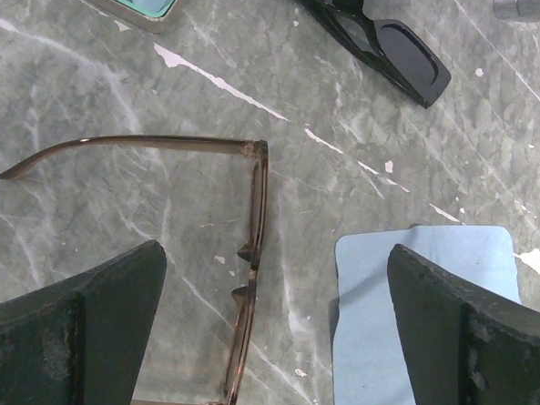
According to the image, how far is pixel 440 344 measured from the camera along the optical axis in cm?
9.4

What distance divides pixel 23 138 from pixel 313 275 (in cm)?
19.3

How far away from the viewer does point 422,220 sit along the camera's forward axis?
0.26 m

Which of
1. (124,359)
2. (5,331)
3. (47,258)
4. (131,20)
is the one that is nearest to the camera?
(5,331)

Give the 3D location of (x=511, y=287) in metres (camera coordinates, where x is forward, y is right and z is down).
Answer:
(0.260, 0.166, 0.058)

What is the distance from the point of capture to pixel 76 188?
23.7 cm

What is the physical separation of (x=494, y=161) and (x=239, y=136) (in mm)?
187

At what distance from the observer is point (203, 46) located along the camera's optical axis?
10.49 inches

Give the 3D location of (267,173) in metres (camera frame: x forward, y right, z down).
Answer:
(0.254, -0.001, -0.019)

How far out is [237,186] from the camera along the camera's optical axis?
251mm

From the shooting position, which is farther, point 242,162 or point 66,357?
point 242,162

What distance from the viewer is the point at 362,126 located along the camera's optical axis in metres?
0.27

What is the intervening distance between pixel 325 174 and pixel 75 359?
196mm

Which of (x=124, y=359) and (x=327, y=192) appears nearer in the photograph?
(x=124, y=359)

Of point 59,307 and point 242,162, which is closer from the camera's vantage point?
point 59,307

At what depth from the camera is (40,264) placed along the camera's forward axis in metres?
0.23

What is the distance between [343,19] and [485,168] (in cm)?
14.7

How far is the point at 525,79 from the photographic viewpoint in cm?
29.7

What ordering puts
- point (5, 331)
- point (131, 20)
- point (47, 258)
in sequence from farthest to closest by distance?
point (131, 20), point (47, 258), point (5, 331)

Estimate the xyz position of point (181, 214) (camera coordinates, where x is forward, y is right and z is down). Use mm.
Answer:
(243, -53, 7)

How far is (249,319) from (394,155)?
0.492 ft

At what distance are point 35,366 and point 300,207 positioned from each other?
19.0 centimetres

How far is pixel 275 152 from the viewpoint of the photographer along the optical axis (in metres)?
0.26
